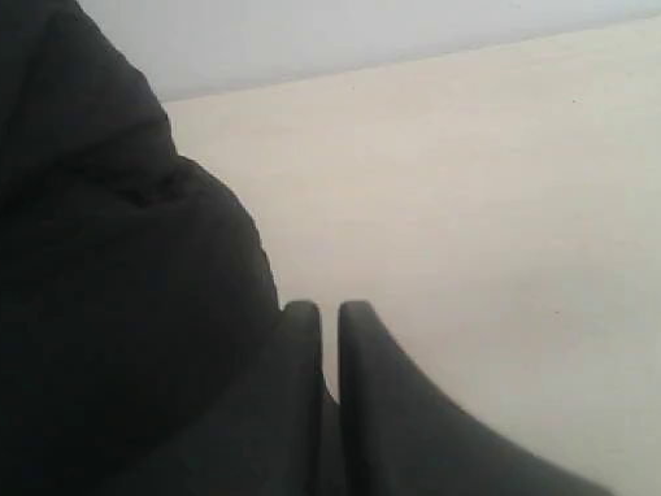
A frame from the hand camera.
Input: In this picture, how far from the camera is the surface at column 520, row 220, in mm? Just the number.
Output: 441
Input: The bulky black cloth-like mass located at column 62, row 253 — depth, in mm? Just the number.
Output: 150
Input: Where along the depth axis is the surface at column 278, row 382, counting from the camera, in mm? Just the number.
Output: 86
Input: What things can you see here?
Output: A bulky black cloth-like mass, a pale flat surface, a light grey background and two dark gripper fingers.
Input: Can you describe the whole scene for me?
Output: A gripper's two dark, blurry fingers point into view from the bottom, over a pale cream surface. A bulky, very dark mass that looks like puffy fabric fills the left side. The rest of the surface is nearly bare apart from a few tiny dark specks, with a plain light grey area beyond its far edge.
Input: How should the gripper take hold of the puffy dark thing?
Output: Gently pinch a loose fold, if it's soft.
